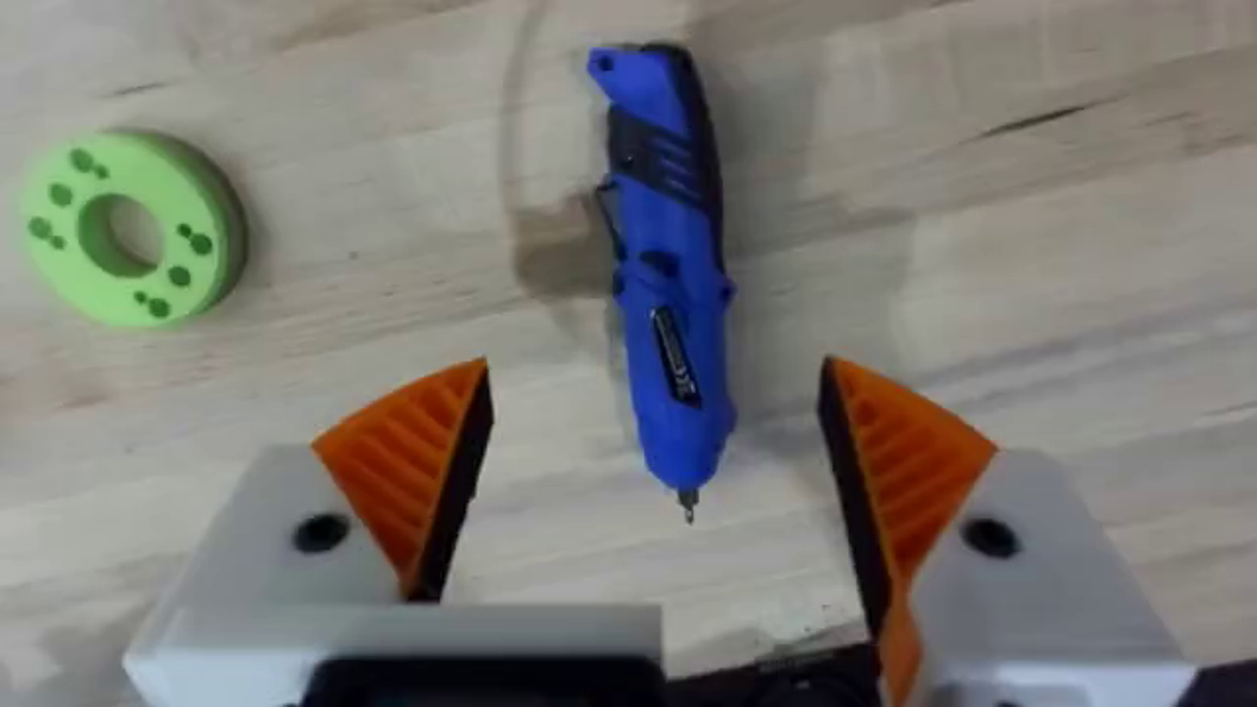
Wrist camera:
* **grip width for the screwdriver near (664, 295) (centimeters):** 5.0
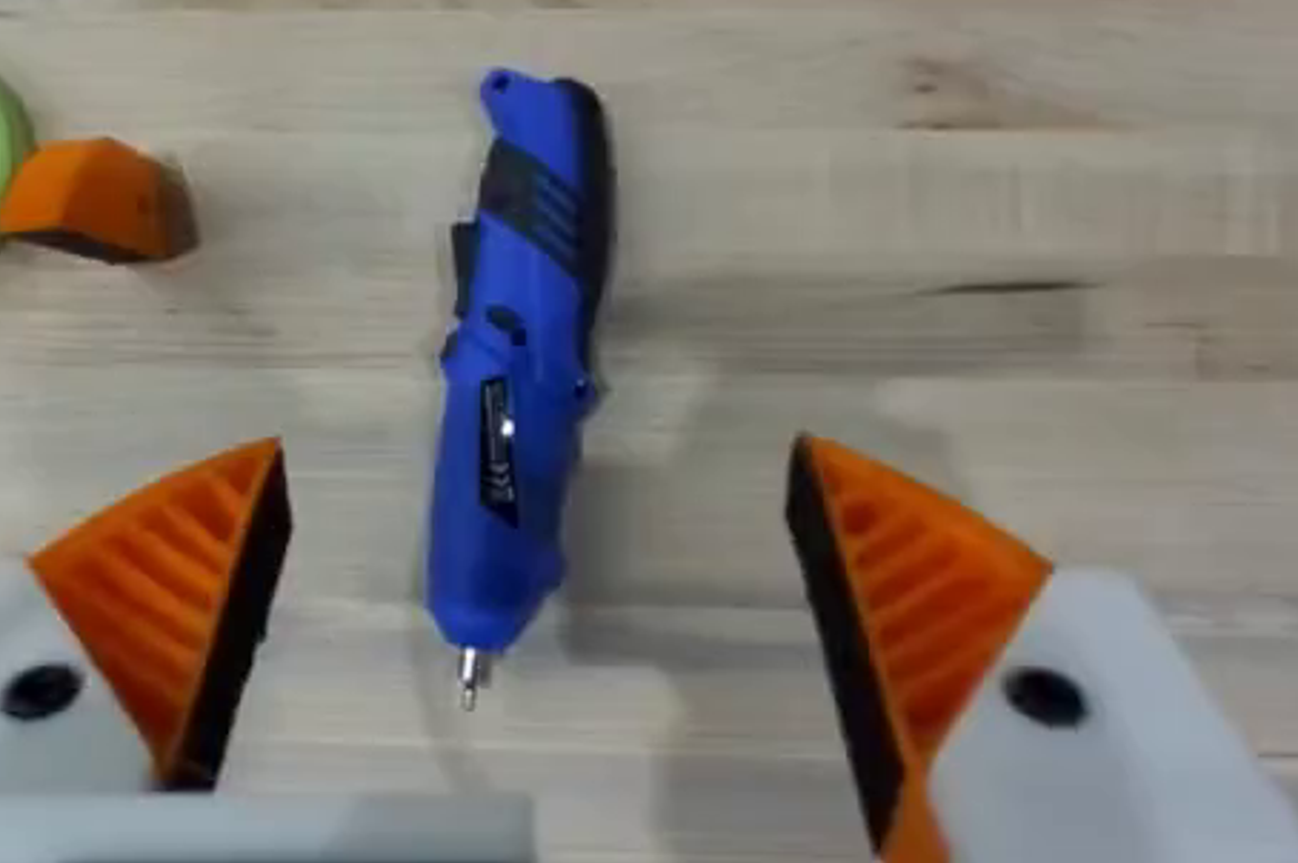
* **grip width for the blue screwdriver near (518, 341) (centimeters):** 5.3
